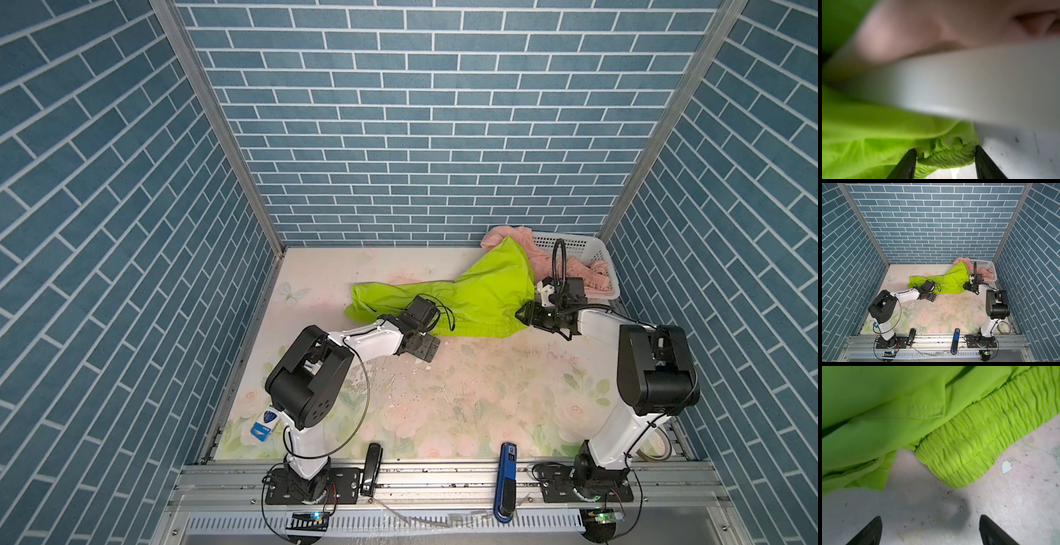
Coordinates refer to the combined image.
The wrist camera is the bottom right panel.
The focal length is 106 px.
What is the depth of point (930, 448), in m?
0.094
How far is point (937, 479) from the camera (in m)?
0.111
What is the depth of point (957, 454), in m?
0.088
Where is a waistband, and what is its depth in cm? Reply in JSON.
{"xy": [987, 434], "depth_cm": 9.0}
